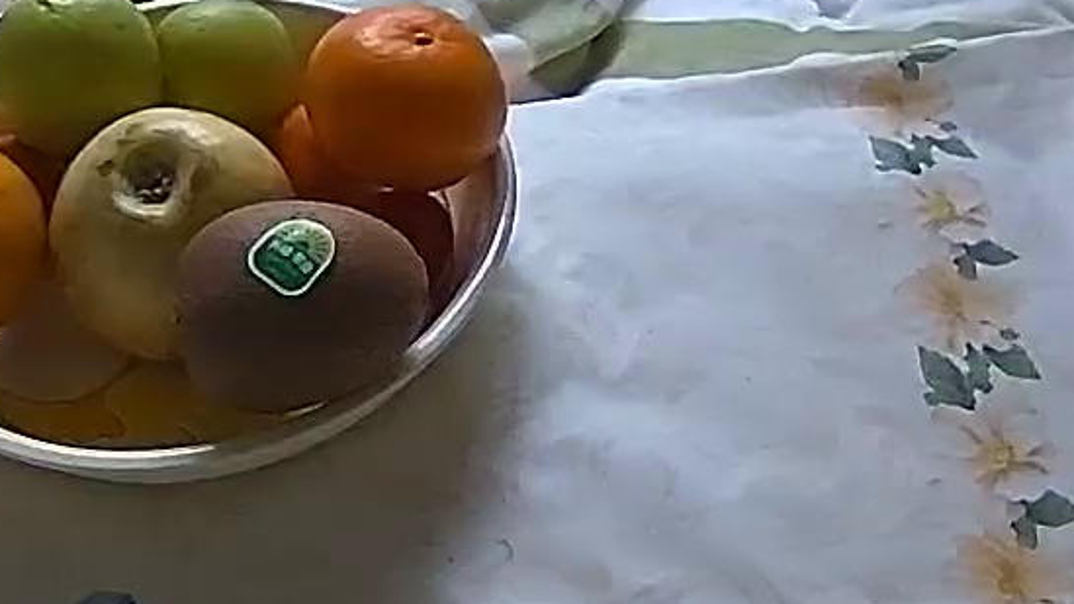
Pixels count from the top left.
Q: Would you mind estimating how wide the round orange @ 402,90 is (mm)?
A: 57
Q: Give me the depth of the round orange @ 402,90. Measure in mm.
A: 395
